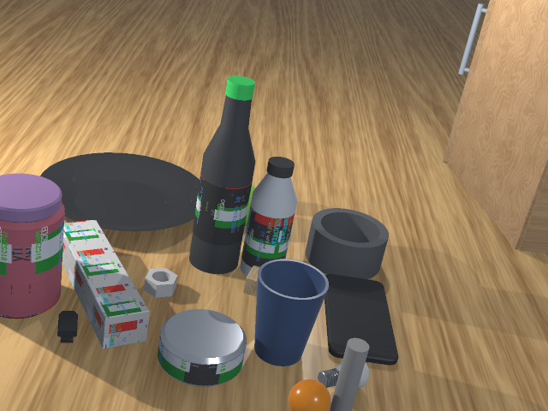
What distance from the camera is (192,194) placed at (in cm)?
104.4

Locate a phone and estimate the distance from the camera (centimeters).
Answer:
(359, 318), 86.3 centimeters

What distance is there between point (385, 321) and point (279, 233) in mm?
156

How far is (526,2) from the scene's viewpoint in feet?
3.67

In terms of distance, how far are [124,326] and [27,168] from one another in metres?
0.41

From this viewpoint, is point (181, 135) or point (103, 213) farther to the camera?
point (181, 135)

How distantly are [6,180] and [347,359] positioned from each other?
1.235ft

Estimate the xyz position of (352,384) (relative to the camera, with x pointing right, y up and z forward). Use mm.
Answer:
(72, -164, 701)

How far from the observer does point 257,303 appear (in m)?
0.76

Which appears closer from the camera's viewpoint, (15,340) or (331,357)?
(15,340)

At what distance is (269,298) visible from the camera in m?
0.74

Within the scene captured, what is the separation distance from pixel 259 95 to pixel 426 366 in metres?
0.80

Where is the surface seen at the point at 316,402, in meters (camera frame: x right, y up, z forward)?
(0.038, -0.177, 0.691)

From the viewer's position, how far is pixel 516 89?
1.13 meters

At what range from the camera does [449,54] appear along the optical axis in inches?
80.21

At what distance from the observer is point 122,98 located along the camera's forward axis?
1.36m

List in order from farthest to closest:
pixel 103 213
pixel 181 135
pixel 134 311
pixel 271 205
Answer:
1. pixel 181 135
2. pixel 103 213
3. pixel 271 205
4. pixel 134 311

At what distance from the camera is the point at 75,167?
105.5cm
